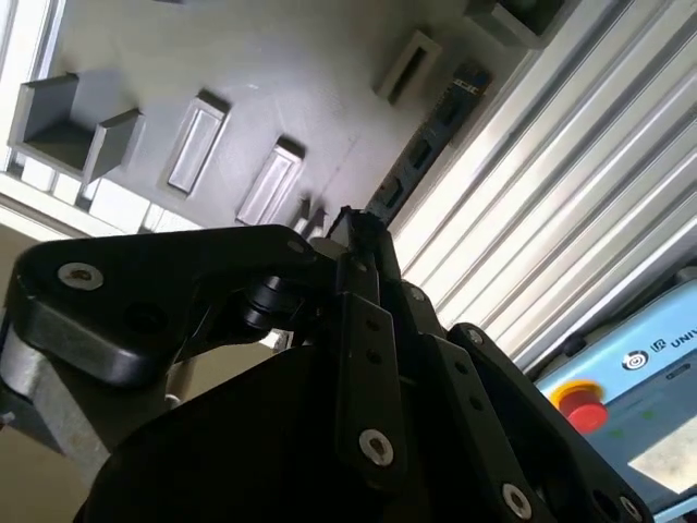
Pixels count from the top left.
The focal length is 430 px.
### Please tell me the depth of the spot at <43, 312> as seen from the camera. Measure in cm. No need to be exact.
6 cm

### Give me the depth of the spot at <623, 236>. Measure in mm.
283 mm

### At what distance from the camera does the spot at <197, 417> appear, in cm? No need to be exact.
6 cm

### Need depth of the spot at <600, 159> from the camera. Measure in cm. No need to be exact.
26 cm

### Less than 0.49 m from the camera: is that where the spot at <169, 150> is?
yes

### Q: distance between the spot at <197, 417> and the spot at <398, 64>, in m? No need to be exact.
0.19 m

